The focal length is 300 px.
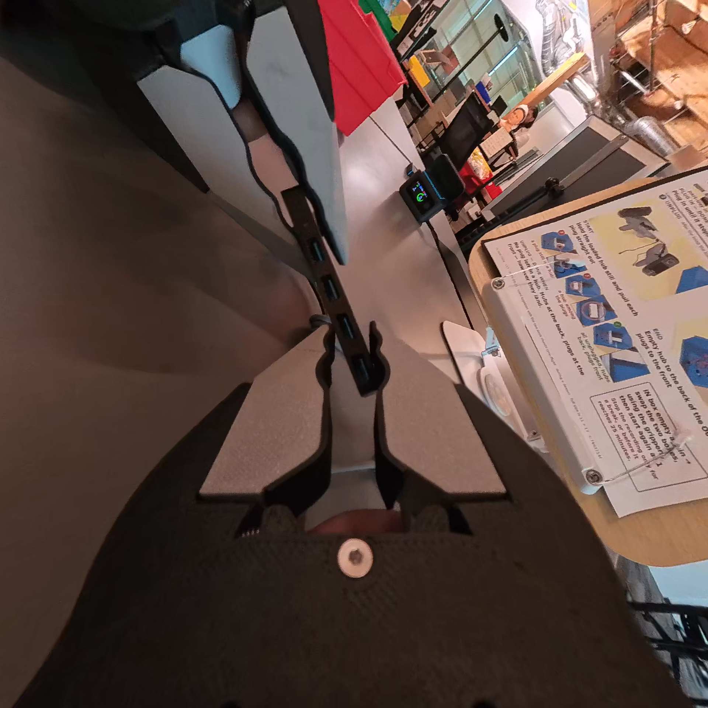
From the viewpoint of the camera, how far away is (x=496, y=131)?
4.129 meters

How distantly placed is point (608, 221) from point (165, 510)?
437 mm

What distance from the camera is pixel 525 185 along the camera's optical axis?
31.28 inches

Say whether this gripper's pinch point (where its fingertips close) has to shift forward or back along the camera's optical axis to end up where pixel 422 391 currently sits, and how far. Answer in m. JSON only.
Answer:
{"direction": "back", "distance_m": 0.061}

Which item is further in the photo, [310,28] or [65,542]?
[310,28]

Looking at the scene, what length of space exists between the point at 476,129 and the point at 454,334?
2.441m

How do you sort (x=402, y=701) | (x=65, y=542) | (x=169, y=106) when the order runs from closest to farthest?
(x=402, y=701)
(x=65, y=542)
(x=169, y=106)

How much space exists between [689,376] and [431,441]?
0.334 meters

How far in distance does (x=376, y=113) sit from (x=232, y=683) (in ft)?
2.878

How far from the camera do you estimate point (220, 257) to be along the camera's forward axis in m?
0.178

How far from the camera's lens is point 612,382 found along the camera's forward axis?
0.897 ft

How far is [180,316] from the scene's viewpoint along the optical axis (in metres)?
0.145

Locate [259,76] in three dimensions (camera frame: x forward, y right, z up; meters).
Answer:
(0.122, -0.039, 0.114)

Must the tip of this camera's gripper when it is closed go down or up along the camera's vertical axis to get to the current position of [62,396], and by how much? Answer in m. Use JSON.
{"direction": "down", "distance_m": 0.029}

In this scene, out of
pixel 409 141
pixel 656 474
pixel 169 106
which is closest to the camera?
pixel 169 106

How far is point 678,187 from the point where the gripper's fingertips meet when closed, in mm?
408

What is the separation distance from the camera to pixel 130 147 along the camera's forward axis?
165 millimetres

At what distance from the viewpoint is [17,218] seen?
0.376 feet

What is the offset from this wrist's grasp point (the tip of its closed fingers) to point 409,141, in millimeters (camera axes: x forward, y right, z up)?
(694, 160, 591)

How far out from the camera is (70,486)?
95 mm

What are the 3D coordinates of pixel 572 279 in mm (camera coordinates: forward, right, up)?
(308, 227, 77)

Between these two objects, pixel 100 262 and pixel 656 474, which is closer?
pixel 100 262

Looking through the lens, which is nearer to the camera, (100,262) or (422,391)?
(422,391)

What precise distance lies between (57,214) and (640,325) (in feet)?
1.399

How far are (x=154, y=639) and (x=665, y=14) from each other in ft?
23.603

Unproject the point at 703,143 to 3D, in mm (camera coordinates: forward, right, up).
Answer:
(4129, 4862, 2924)

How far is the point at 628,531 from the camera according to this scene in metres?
0.243
